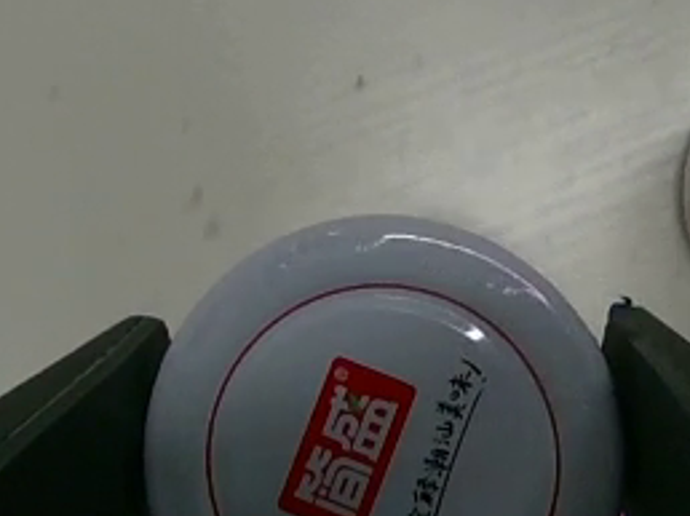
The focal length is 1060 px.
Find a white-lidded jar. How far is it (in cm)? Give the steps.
Location: (381, 453)
Opposite edges: (145, 458), (619, 458)
Size in the image = 619 − 145 = 474 px
Real size ≈ 5.5 cm
Distance = focal length × real size ÷ size in the image = 1060 × 5.5 ÷ 474 = 12.3 cm
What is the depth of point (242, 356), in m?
0.119
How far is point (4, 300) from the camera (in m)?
0.234
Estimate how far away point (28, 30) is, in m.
0.241
